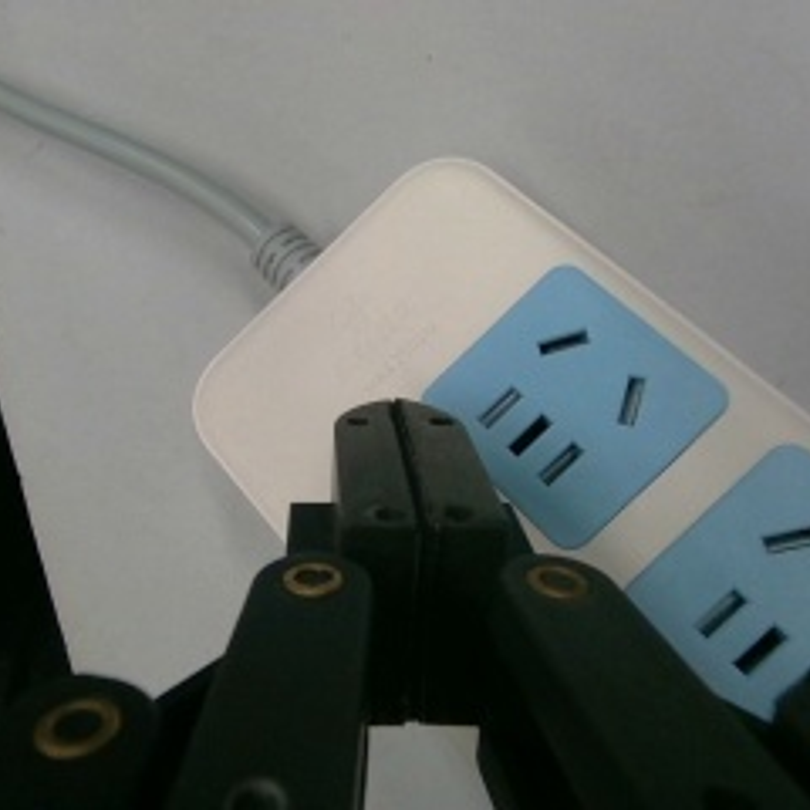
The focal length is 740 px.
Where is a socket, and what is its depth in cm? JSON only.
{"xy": [582, 399], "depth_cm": 11.3}
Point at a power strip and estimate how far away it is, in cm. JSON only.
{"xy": [801, 575], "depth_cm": 9.8}
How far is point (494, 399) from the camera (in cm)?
11.7
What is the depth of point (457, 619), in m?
0.074
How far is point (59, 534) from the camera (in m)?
0.170
